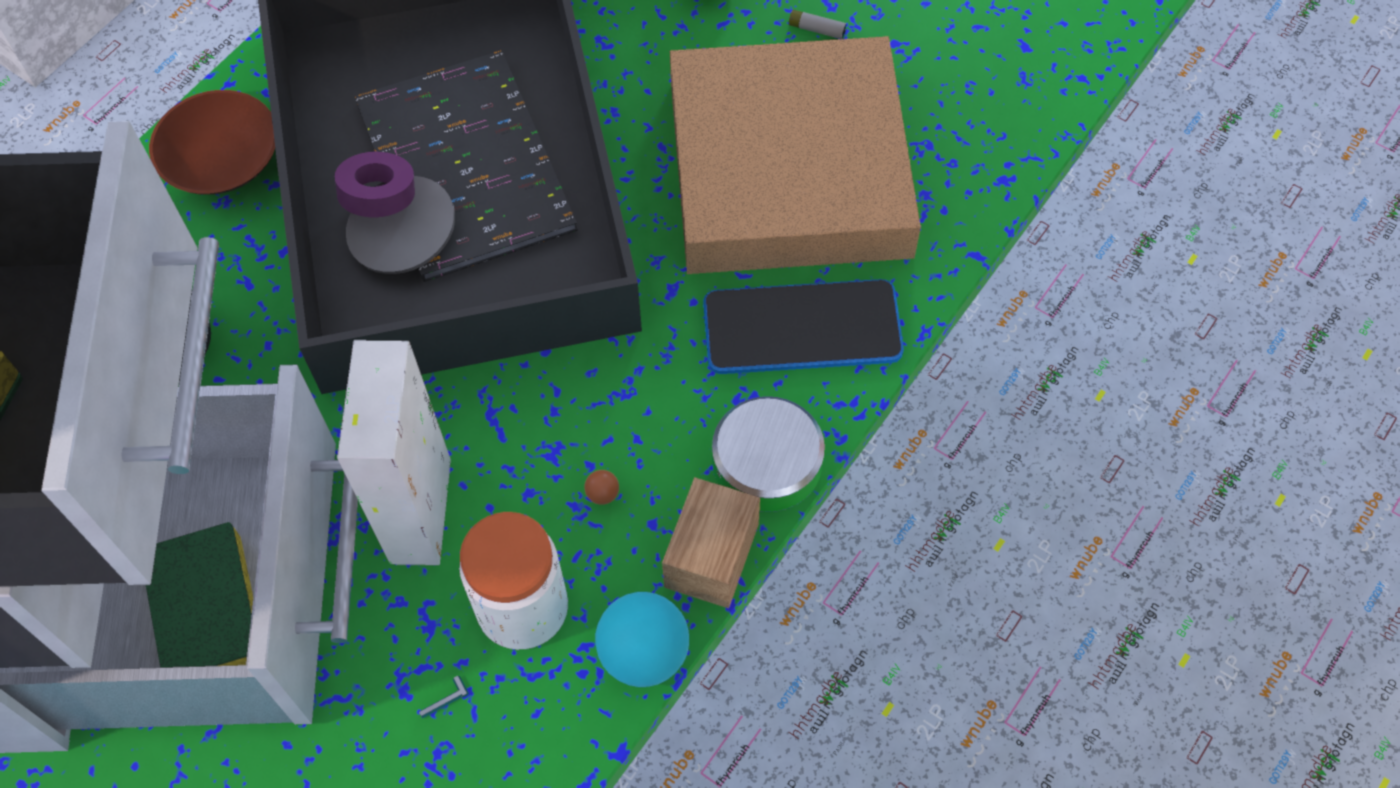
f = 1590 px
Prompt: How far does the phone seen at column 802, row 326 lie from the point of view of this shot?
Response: approximately 1.28 meters

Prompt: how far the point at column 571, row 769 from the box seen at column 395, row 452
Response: approximately 0.27 meters

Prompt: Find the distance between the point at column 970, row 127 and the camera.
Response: approximately 1.38 meters

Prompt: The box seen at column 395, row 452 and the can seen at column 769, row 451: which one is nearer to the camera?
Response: the box

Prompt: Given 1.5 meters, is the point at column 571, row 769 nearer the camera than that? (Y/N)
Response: Y

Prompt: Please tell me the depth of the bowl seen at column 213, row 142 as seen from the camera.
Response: approximately 1.37 meters

